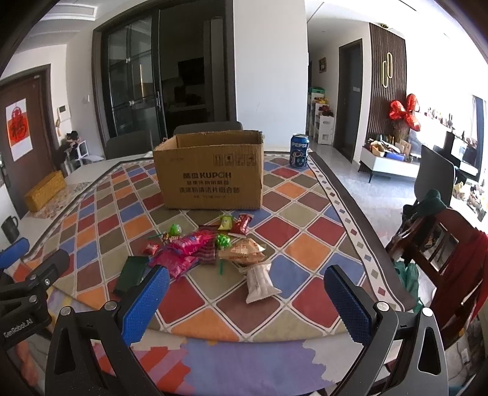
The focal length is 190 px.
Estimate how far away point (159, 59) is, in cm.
120.6
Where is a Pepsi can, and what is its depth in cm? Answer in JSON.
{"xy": [299, 150], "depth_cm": 58.2}
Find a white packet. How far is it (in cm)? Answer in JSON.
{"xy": [259, 282], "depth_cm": 24.5}
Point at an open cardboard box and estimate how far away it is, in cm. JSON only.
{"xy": [210, 174], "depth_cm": 37.1}
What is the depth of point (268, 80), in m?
1.263
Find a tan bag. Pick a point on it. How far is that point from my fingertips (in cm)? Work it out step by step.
Where the fingertips would meet: at (248, 261), depth ≈ 12.9 cm
Tan bag: at (242, 251), depth ≈ 26.8 cm
Ahead = object depth − fingertip depth = 26.8 − 12.9 = 13.9 cm
Right of the fingertips ≈ -0.7 cm
Down from the fingertips ≈ 2.4 cm
Distance = √(ahead² + right² + down²) = √(13.9² + (-0.7)² + 2.4²) = 14.1 cm
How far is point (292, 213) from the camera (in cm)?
41.5
